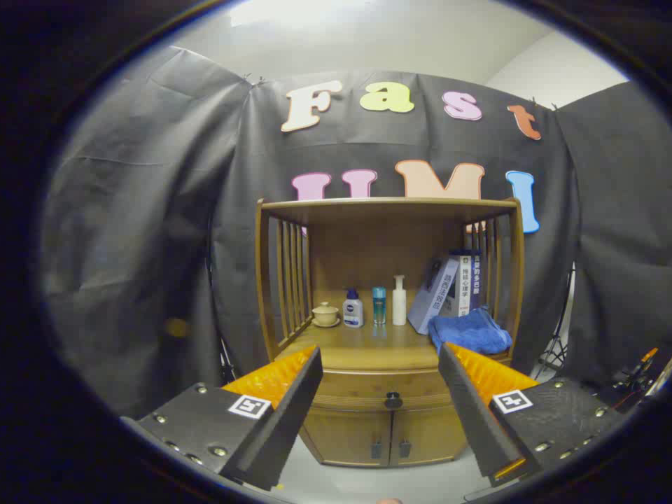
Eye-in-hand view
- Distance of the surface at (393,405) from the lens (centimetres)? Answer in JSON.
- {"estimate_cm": 36.4}
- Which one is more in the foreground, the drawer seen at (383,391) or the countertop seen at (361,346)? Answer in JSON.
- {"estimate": "drawer"}
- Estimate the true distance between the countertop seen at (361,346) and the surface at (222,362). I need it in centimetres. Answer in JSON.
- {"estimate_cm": 66.7}
